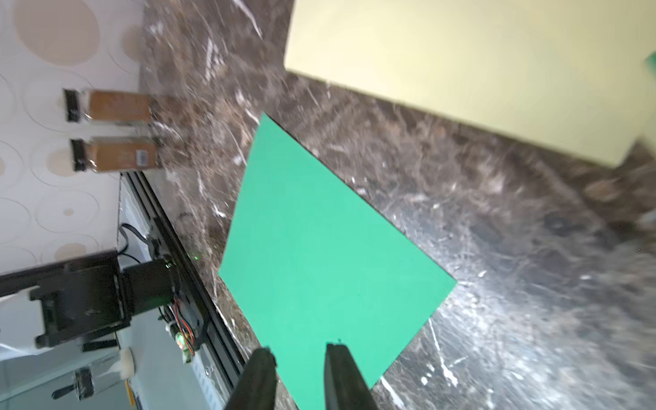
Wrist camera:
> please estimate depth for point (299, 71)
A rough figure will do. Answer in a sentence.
It's roughly 9 in from the lens.
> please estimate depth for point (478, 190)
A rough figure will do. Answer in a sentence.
It's roughly 6 in from the lens.
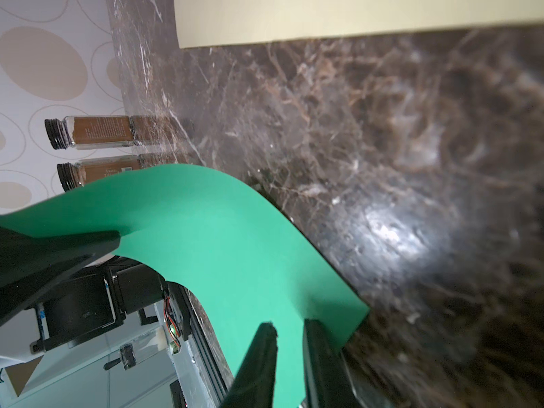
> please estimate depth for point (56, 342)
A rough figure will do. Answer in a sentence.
It's roughly 11 in from the lens.
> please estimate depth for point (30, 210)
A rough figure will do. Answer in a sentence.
It's roughly 4 in from the lens.
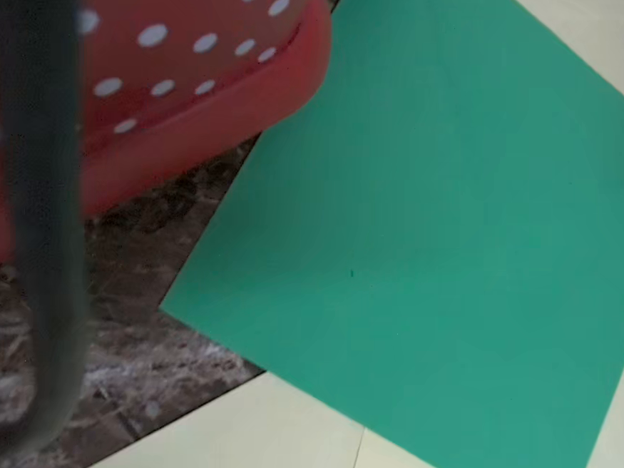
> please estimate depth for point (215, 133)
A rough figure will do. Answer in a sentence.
It's roughly 6 in from the lens.
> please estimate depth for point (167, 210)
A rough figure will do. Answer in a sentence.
It's roughly 7 in from the lens.
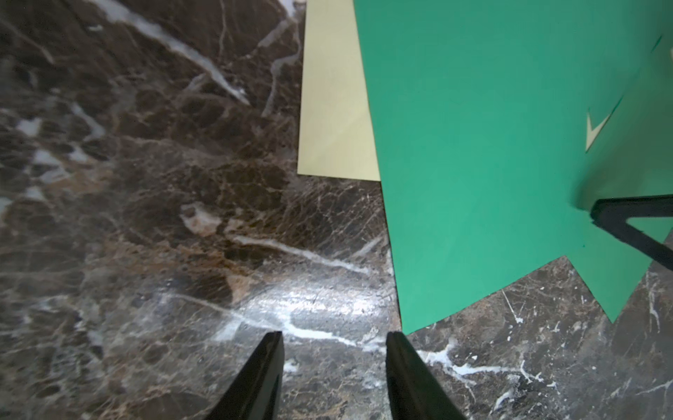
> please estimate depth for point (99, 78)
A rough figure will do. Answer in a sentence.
It's roughly 4 in from the lens.
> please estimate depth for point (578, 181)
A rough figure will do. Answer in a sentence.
It's roughly 8 in from the lens.
